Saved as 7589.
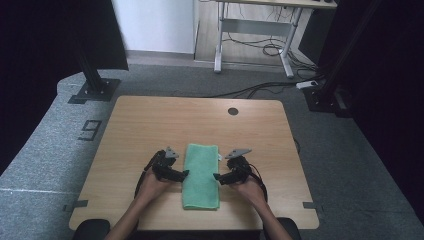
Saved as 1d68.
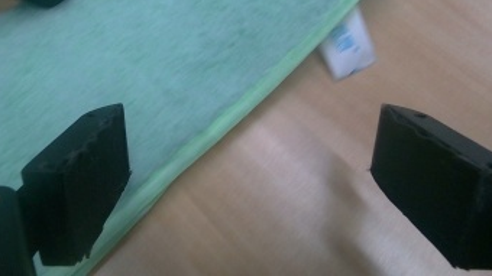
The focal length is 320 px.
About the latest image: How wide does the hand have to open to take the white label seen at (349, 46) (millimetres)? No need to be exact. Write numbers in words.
twenty-four millimetres
